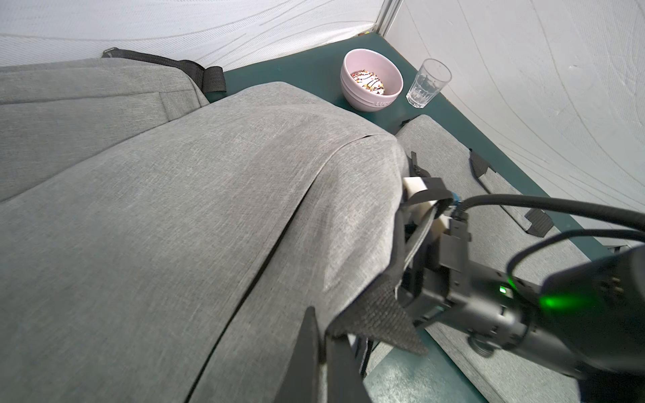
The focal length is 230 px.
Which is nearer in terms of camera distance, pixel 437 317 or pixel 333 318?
pixel 333 318

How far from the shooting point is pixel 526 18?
45.0 cm

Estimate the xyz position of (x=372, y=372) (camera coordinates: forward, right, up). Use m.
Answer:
(0.251, 0.058, -0.184)

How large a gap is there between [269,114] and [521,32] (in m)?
0.573

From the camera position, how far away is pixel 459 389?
0.890 feet

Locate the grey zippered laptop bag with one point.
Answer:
(175,209)

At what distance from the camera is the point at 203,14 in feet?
1.166

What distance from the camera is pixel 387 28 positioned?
26.21 inches

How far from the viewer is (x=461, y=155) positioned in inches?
17.01

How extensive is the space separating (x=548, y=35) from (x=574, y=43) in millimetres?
44

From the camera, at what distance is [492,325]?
0.546ft

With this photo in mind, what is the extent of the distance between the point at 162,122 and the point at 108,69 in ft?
0.332

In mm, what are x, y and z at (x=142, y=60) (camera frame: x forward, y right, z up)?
(335, -265, 190)

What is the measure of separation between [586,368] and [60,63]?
564 mm

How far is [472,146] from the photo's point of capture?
0.510 m

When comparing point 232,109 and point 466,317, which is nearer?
point 466,317

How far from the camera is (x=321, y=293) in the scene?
9.5 centimetres

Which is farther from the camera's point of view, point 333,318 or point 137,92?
point 137,92
